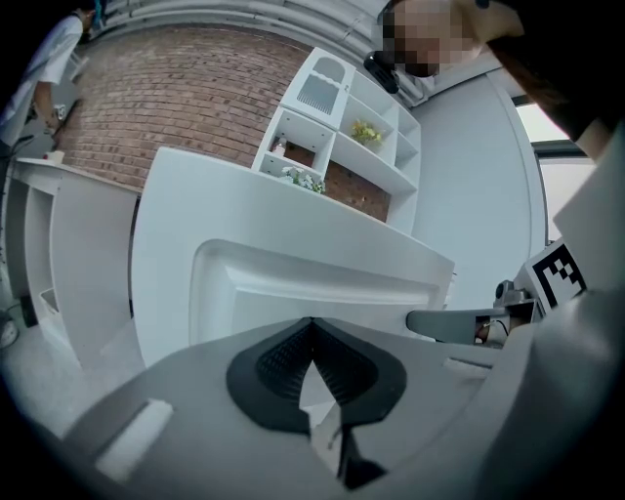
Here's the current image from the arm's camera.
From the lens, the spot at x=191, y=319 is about 0.085 m away.
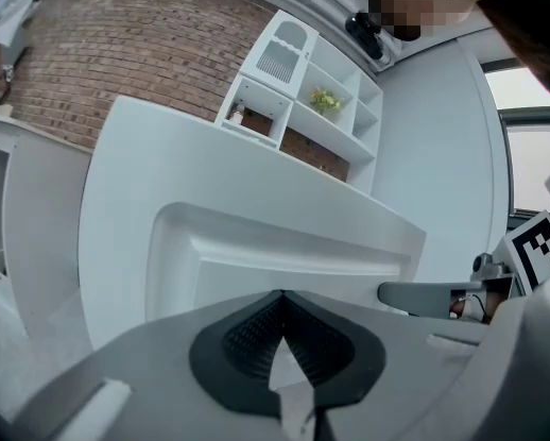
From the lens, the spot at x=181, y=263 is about 0.099 m away.
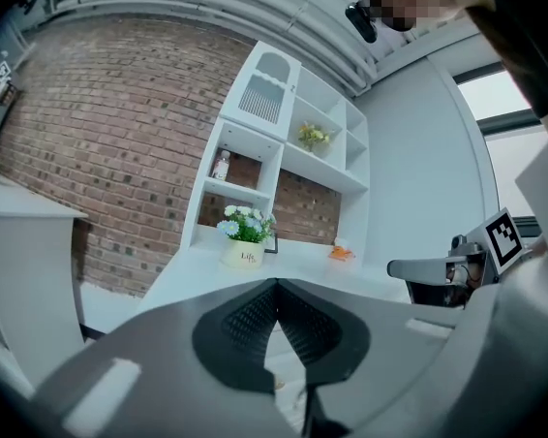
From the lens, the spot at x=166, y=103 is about 0.597 m away.
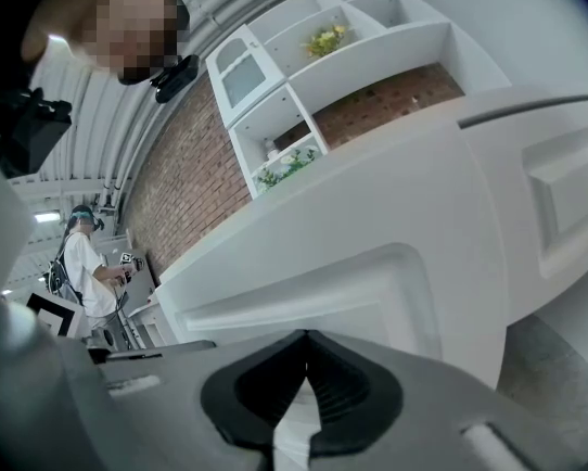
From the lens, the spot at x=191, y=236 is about 1.265 m away.
